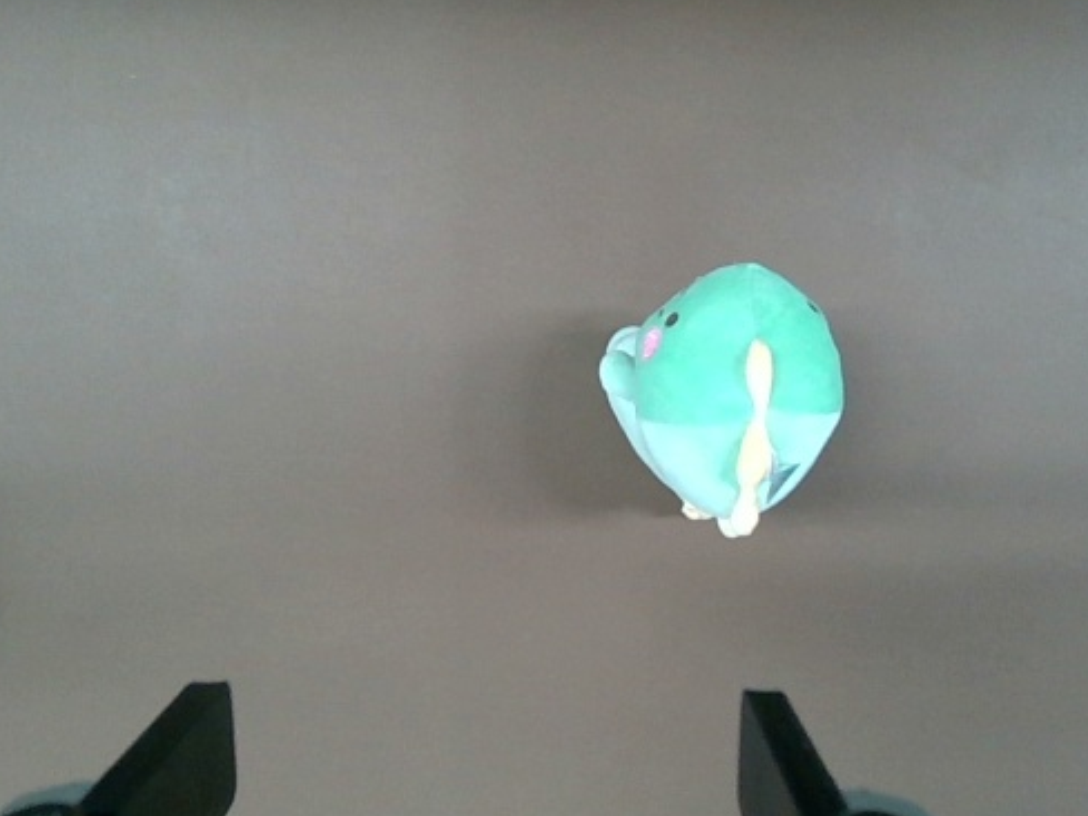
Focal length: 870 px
the toy at pixel x=727, y=386 width, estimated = 0.116 metres
camera range to the toy at pixel x=727, y=386 = 0.397 metres
